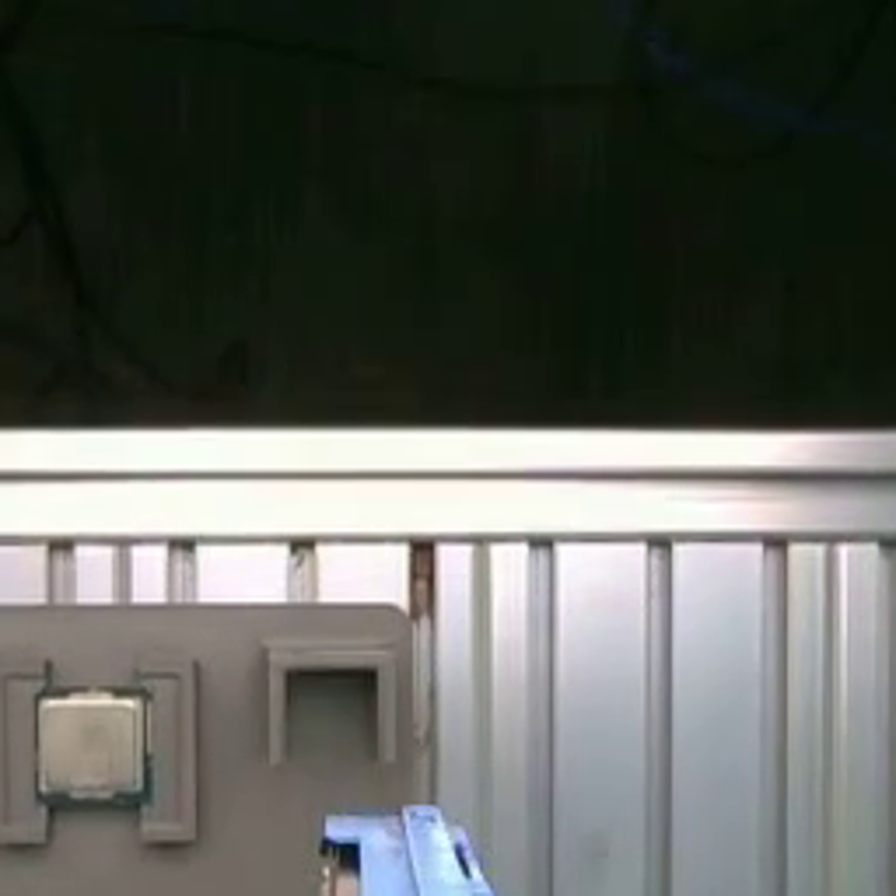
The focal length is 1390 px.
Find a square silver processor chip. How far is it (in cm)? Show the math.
Location: (89, 729)
Edge pixels: (92, 691), (92, 803)
Span in the image = 803 - 691 = 112 px
Actual span ≈ 3.6 cm
Distance from the camera = focal length * actual span / span in the image = 1390 * 3.6 / 112 = 44.7 cm
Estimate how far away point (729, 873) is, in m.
0.469
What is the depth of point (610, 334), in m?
1.291
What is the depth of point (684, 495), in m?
0.464
